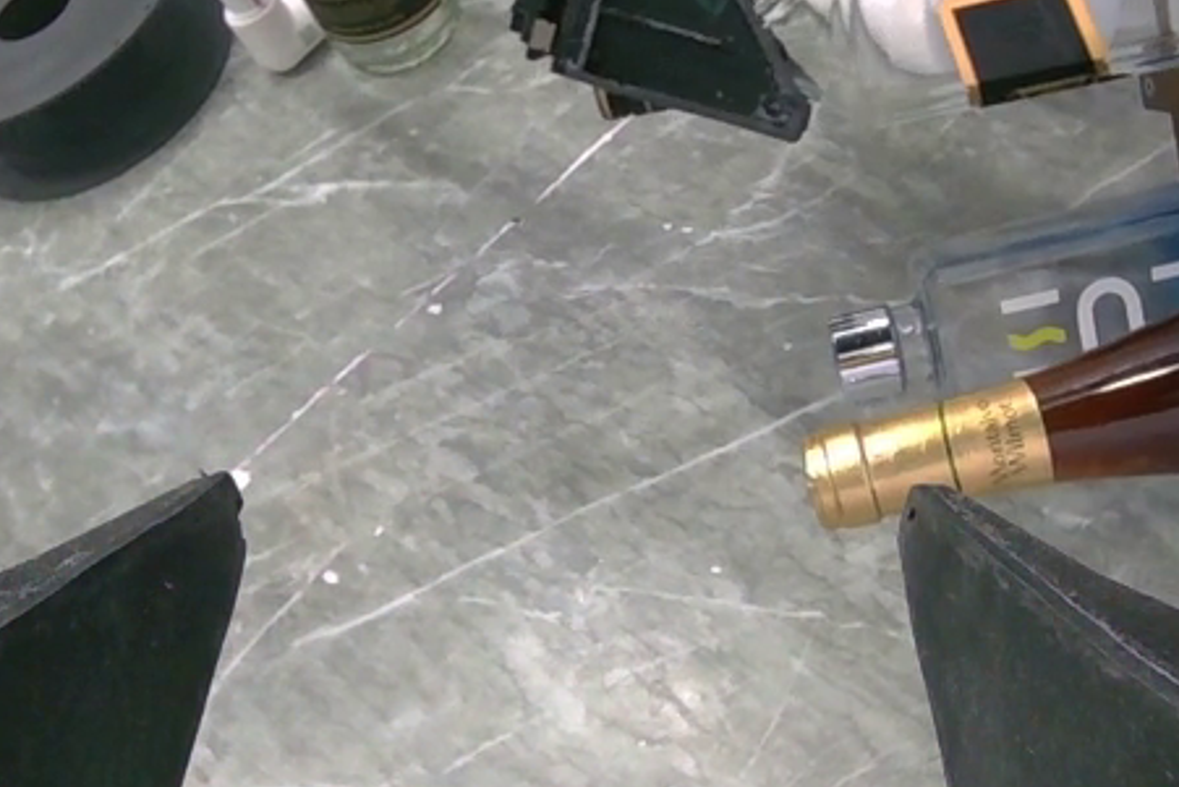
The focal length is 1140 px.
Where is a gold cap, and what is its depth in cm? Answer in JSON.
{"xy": [968, 443], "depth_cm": 29.6}
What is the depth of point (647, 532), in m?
0.473
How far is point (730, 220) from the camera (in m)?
0.547
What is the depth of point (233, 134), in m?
0.681
